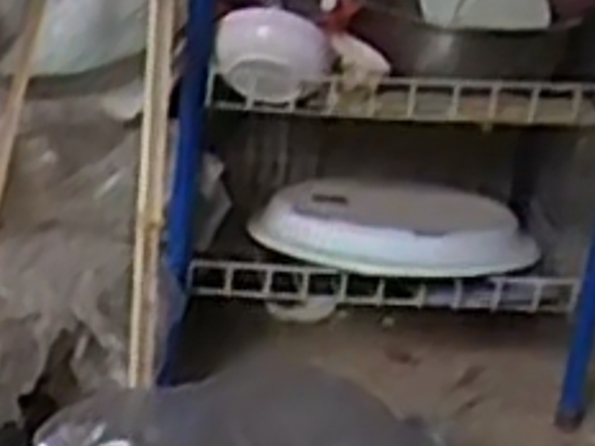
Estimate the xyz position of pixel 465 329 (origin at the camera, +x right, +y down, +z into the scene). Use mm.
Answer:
(227, 145, 2057)

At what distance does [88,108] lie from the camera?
174.8 cm

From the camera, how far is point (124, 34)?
1659 mm

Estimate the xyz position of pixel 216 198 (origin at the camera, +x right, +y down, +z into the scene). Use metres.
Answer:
(-0.099, -0.029, 1.832)

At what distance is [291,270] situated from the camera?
74.38 inches

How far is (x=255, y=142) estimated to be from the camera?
2.121 metres

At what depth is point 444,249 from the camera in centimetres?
192.3

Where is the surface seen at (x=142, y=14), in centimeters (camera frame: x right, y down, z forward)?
(-16.8, -22.5, 162.9)

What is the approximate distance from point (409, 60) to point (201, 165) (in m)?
0.312

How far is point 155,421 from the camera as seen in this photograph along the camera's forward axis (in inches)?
61.36

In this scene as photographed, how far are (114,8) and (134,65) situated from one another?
10.7 centimetres

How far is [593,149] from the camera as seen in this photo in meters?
1.801

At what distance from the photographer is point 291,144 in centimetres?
212.2

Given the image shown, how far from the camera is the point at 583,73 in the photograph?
182.6 centimetres
